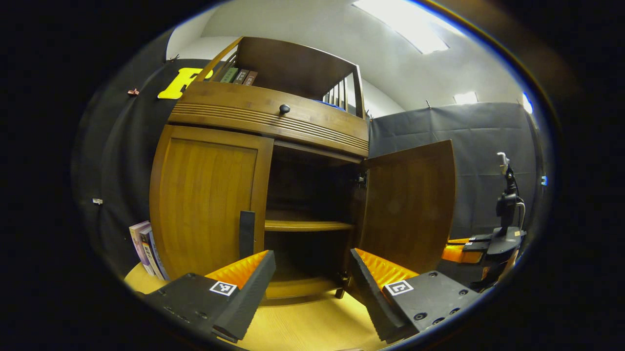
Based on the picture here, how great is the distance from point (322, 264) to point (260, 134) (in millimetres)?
594

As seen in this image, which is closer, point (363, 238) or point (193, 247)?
point (193, 247)

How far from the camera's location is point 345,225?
0.428m

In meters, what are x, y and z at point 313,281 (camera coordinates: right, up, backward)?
(0.010, -0.450, -0.477)

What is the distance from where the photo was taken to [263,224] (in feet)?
1.050

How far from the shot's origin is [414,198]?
0.286 metres

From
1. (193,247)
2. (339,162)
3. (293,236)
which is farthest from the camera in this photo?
(293,236)

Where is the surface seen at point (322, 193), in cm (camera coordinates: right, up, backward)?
(5.1, -8.0, -68.1)

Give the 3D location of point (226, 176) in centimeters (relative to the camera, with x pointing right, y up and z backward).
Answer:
(-17.8, 0.4, -29.5)

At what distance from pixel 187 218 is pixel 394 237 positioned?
46.9 centimetres

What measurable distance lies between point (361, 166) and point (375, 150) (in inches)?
38.32

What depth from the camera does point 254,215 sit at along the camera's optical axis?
280 mm

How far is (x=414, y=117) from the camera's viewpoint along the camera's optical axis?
1025 mm

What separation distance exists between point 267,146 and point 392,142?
1189mm

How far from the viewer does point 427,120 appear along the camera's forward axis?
3.010ft

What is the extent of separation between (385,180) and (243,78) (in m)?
0.734

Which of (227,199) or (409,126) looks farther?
(409,126)

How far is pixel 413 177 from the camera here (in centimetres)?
29.7

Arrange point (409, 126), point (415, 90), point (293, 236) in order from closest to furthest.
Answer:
1. point (293, 236)
2. point (409, 126)
3. point (415, 90)

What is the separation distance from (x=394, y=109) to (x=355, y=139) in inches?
83.27

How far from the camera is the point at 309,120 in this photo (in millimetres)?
381

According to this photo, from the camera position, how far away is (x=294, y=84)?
0.769 metres

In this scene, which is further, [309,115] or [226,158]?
[309,115]
